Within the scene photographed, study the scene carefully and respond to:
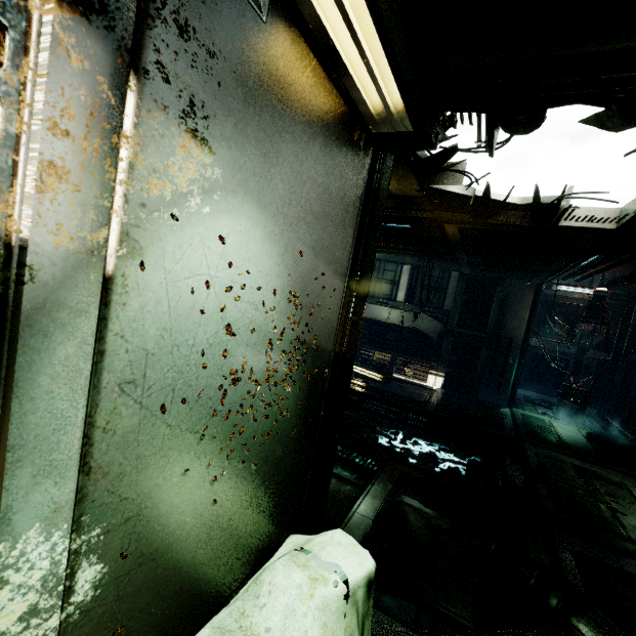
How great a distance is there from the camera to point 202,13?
3.08 feet

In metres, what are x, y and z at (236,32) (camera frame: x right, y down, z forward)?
(-0.26, -0.91, 1.05)

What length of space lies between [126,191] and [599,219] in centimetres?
546

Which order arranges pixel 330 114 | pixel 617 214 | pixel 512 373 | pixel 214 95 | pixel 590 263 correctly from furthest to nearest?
pixel 512 373 > pixel 590 263 > pixel 617 214 > pixel 330 114 > pixel 214 95

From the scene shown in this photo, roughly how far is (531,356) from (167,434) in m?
16.0

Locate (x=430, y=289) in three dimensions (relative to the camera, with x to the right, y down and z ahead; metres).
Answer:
(4.26, -1.09, 12.33)

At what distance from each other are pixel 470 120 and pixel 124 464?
318 centimetres

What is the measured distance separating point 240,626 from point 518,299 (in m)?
12.3

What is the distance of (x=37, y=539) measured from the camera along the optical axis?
2.66 ft

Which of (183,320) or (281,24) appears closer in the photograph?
(183,320)

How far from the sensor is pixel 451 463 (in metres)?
7.80

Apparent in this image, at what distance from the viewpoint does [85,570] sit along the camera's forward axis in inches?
38.3

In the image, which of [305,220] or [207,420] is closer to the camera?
[207,420]

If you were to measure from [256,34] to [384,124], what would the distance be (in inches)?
39.1

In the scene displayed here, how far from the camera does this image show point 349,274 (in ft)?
7.45

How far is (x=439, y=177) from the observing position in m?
4.20

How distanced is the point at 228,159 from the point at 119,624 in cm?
163

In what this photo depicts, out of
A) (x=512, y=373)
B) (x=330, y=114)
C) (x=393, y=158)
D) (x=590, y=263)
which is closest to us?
(x=330, y=114)

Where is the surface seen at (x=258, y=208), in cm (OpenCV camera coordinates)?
(-24, -44, 131)

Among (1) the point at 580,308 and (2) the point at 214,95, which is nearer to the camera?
(2) the point at 214,95

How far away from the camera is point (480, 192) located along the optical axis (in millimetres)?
4550

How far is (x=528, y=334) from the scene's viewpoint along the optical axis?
10.9 meters

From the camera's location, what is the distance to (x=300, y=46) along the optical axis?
4.38ft
